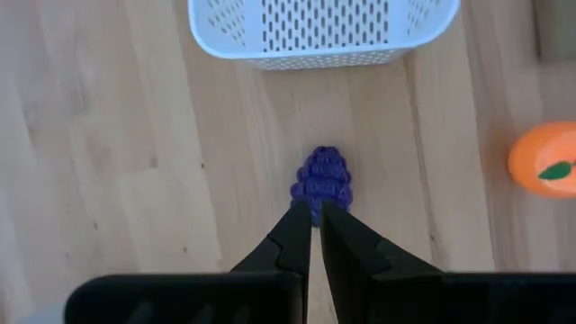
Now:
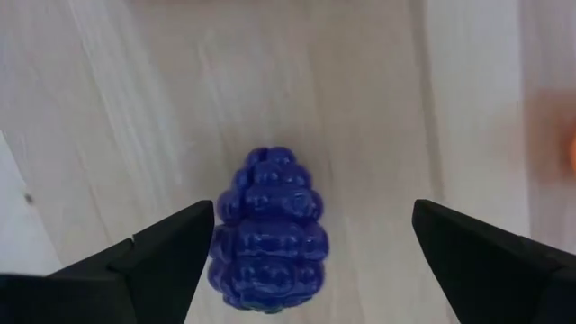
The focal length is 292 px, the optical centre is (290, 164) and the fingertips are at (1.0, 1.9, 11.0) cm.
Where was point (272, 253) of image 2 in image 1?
[323, 191]
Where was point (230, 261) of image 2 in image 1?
[302, 196]
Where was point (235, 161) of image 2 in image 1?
[307, 151]
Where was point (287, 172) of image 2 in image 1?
[334, 158]
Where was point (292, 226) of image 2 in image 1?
[334, 182]
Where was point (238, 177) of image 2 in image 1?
[308, 159]
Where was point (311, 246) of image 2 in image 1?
[343, 193]
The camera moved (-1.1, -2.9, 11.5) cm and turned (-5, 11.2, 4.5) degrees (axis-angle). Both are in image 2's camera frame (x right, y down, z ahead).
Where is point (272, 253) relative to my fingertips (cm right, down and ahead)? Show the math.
Same point in image 1: (323, 191)
Lens distortion: small
With the camera's turn undone = (323, 191) rotated by (5, -11.2, -4.5) degrees = (267, 165)
Parallax in y = 165 - 253 = -88 px
Pixels from centre = 165 - 164 = 1 px
Depth = (focal length * move down - pixels from centre * move ahead) / parallax = (292 * (-2.9) - 1 * 11.5) / (-88) = (-846.8 - 11.5) / (-88) = -858.3 / (-88) = 9.8 cm
Right of the camera = (x - centre x) * depth / focal length = (272 - 290) * 9.8 / 292 = -0.6 cm
Down from the camera = (y - centre y) * depth / focal length = (253 - 164) * 9.8 / 292 = 3.0 cm
Offset = (right, down, depth) - fingertips = (-0.6, 3.0, 9.8) - (1.0, 1.9, 11.0) = (-1.6, 1.1, -1.2) cm
Between the fingers? yes
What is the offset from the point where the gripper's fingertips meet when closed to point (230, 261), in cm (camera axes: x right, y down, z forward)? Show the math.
Same point in image 1: (302, 196)
Lens distortion: small
With the camera's turn undone = (302, 196) rotated by (5, -11.2, -4.5) degrees = (246, 172)
Parallax in y = 172 - 261 = -89 px
Pixels from centre = 172 - 164 = 8 px
Depth = (focal length * move down - pixels from centre * move ahead) / parallax = (292 * (-2.9) - 8 * 11.5) / (-89) = (-846.8 - 92) / (-89) = -938.8 / (-89) = 10.5 cm
Right of the camera = (x - centre x) * depth / focal length = (230 - 290) * 10.5 / 292 = -2.2 cm
Down from the camera = (y - centre y) * depth / focal length = (261 - 164) * 10.5 / 292 = 3.5 cm
Offset = (right, down, depth) - fingertips = (-2.2, 3.5, 10.5) - (1.0, 1.9, 11.0) = (-3.2, 1.6, -0.5) cm
Between the fingers? maybe
